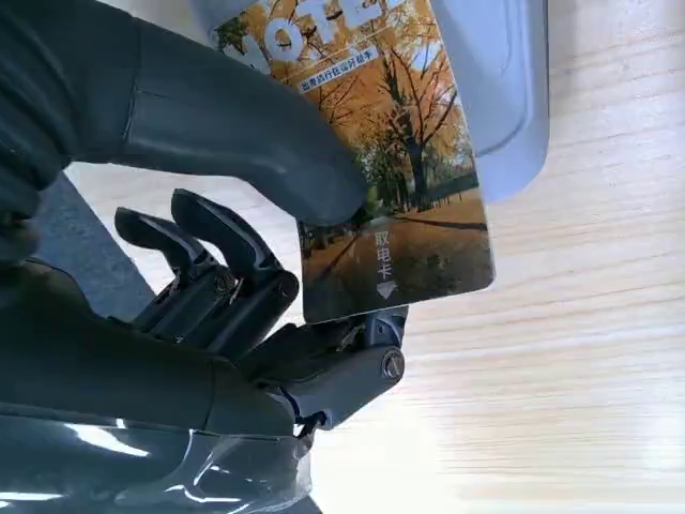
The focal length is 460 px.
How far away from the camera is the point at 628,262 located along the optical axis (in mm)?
156

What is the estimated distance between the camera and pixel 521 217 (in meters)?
0.16

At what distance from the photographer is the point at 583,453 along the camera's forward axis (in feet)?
0.73

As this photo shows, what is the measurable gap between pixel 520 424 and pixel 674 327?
0.281 feet

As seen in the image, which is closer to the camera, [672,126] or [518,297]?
[672,126]

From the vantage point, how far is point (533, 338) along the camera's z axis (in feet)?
0.61

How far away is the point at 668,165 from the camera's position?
0.441 feet

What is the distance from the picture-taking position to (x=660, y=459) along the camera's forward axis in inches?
8.36

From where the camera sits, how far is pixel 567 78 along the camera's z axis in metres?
0.13

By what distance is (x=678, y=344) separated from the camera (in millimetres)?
171

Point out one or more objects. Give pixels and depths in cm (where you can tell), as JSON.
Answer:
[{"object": "card", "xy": [409, 182]}, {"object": "wooden tabletop", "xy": [655, 322], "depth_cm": 16.8}]

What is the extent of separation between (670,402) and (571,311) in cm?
6.8

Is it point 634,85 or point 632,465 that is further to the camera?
point 632,465

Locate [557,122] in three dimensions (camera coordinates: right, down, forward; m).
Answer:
(0.064, -0.040, 0.135)

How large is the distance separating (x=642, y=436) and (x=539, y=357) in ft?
0.23

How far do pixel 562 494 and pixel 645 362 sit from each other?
0.363 feet

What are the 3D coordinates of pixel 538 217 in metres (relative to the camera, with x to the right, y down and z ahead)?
(0.067, -0.013, 0.155)

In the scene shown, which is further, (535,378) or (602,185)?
(535,378)
